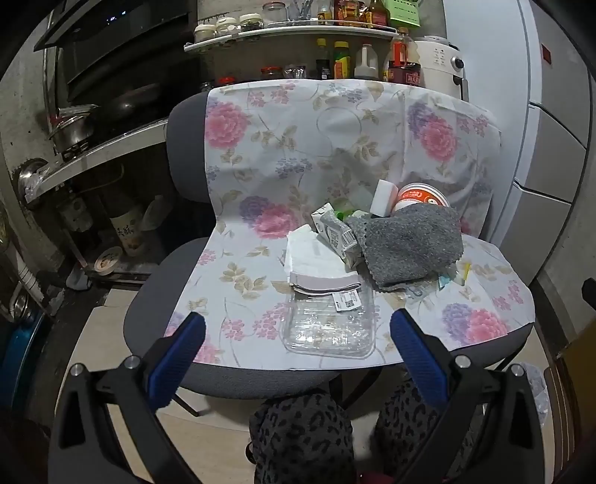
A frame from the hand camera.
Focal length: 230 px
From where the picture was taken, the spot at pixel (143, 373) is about 6.1 cm away.
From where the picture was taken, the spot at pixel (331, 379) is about 28.4 cm away.
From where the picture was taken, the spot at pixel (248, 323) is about 34.5 cm away.
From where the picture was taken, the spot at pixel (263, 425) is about 27.0 cm away.
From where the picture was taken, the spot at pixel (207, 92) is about 42.2 cm away.
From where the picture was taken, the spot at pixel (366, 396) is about 62.3 cm away.
